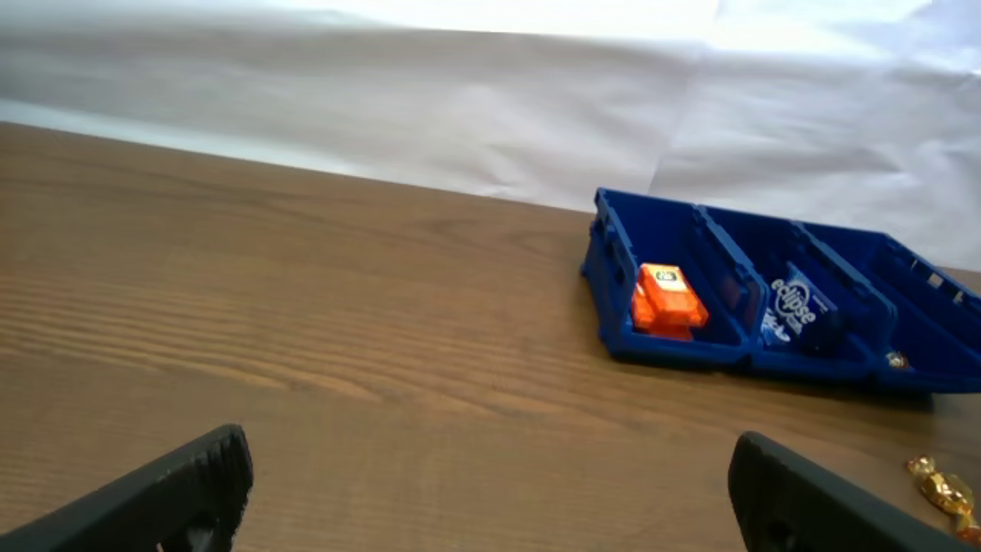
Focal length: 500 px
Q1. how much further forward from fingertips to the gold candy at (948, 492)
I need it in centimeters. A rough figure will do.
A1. 17

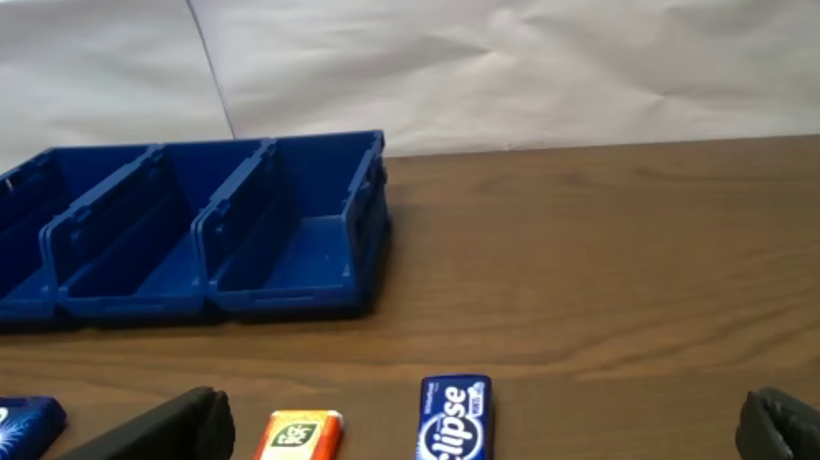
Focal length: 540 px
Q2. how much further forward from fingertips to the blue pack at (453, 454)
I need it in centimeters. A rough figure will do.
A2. 10

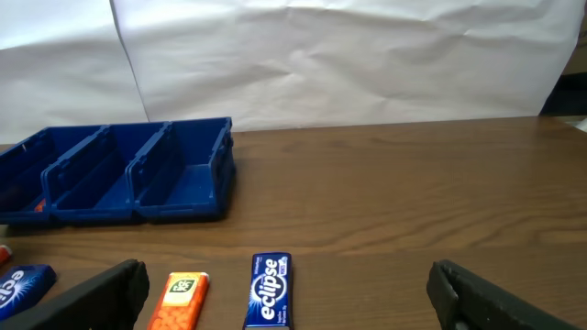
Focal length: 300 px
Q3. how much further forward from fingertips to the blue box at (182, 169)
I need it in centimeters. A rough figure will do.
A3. 35

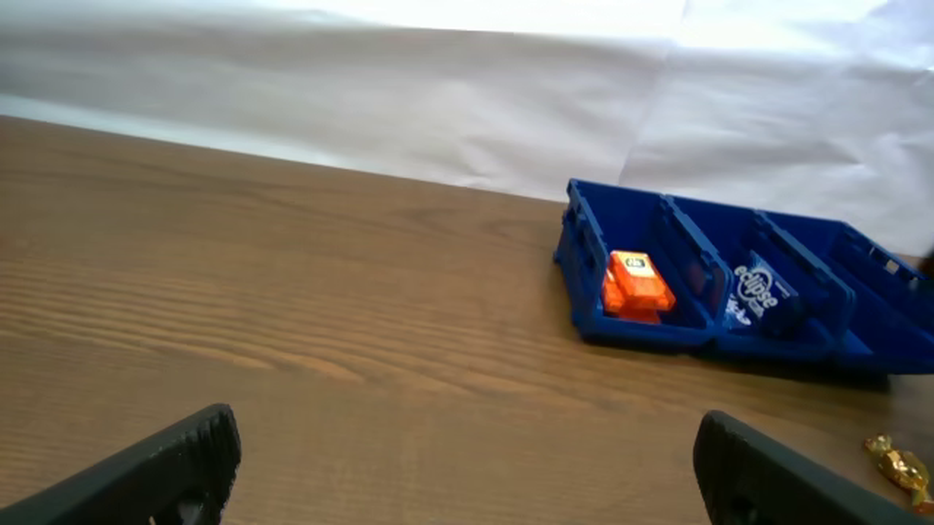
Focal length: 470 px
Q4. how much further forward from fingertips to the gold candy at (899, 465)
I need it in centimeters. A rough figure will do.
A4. 17

